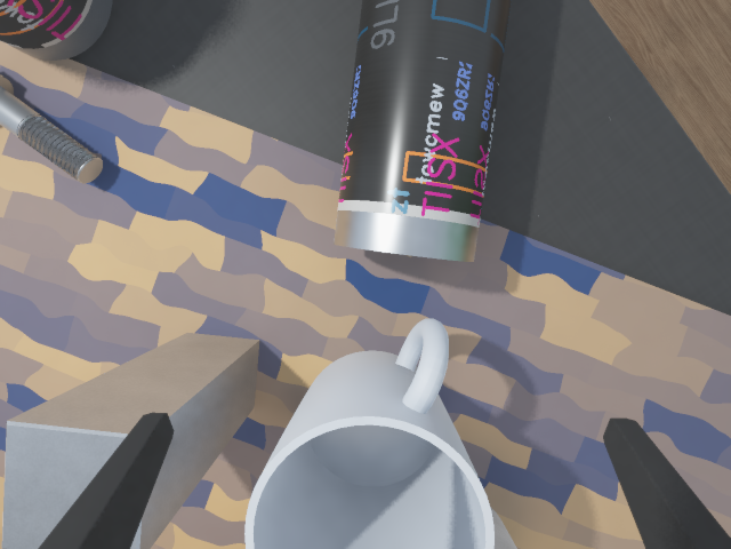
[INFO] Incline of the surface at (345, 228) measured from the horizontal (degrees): 57
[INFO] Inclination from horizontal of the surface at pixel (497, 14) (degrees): 48
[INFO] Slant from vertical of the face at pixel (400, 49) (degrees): 67
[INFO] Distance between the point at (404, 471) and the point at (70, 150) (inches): 9.3
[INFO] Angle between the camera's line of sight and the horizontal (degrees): 85
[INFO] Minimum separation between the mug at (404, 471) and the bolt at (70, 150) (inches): 6.1
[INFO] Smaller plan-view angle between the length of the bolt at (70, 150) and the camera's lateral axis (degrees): 36
